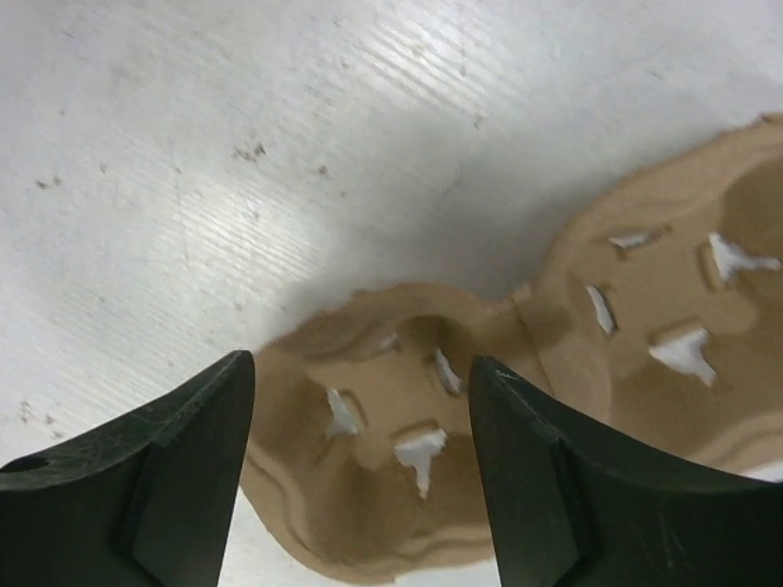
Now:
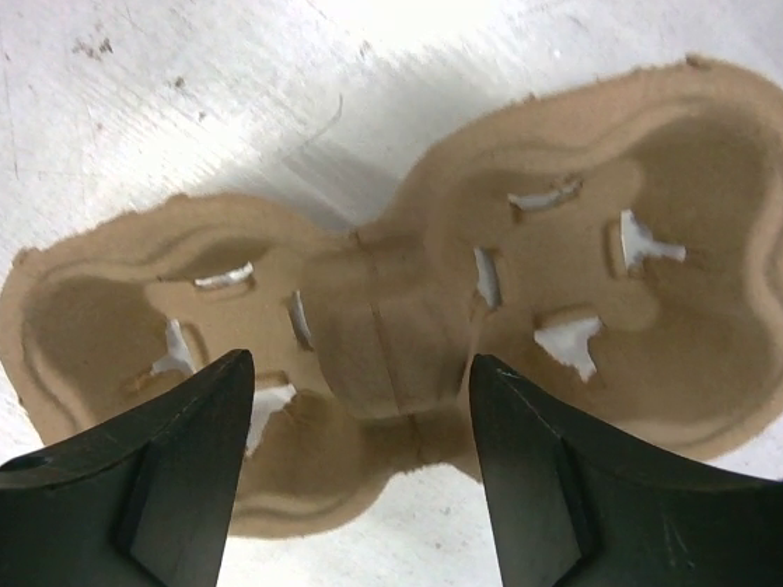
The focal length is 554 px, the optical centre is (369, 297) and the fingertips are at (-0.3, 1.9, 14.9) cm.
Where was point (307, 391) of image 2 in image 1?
[456, 433]
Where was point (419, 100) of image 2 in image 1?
[528, 158]
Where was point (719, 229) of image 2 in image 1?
out of view
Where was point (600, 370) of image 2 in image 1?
[720, 374]
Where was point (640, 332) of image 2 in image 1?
[745, 334]
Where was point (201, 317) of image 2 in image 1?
[356, 383]
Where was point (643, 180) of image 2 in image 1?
[725, 207]
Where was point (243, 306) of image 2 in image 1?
[392, 368]
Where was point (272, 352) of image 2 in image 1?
[422, 402]
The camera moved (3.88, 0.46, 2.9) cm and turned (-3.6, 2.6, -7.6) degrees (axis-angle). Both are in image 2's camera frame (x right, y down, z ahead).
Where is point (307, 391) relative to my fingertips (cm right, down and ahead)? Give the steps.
Match in image 1: (456, 433)
Lens distortion: small
With the camera's turn undone = (456, 433) rotated by (3.6, -2.6, 7.6) degrees = (413, 404)
Parallax in x = 413 − 307 = 106 px
Pixels from centre = 413 − 369 = 44 px
Depth = (focal length × move right − pixels from centre × move ahead) / parallax = (554 × 3.88 − 44 × 2.9) / 106 = (2149.52 − 127.6) / 106 = 2021.92 / 106 = 19.1 cm
Right of the camera = (x − centre x) × depth / focal length = (307 − 369) × 19.1 / 554 = -2.1 cm
Down from the camera = (y − centre y) × depth / focal length = (391 − 297) × 19.1 / 554 = 3.2 cm
Offset = (right, down, depth) − fingertips = (-2.1, 3.2, 19.1) − (-0.3, 1.9, 14.9) = (-1.8, 1.3, 4.2) cm
If I closed now, would that point be between the fingertips? no
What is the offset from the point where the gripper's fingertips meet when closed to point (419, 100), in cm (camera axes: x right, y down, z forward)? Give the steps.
Match in image 1: (528, 158)
Lens distortion: small
With the camera's turn undone = (528, 158) rotated by (3.6, -2.6, 7.6) degrees = (523, 143)
Parallax in x = 523 − 419 = 104 px
Pixels from centre = 523 − 369 = 154 px
Depth = (focal length × move right − pixels from centre × move ahead) / parallax = (554 × 3.88 − 154 × 2.9) / 104 = (2149.52 − 446.6) / 104 = 1702.92 / 104 = 16.4 cm
Right of the camera = (x − centre x) × depth / focal length = (419 − 369) × 16.4 / 554 = 1.5 cm
Down from the camera = (y − centre y) × depth / focal length = (100 − 297) × 16.4 / 554 = -5.8 cm
Offset = (right, down, depth) − fingertips = (1.5, -5.8, 16.4) − (-0.3, 1.9, 14.9) = (1.8, -7.7, 1.5) cm
If I closed now, would that point be between the fingertips? no
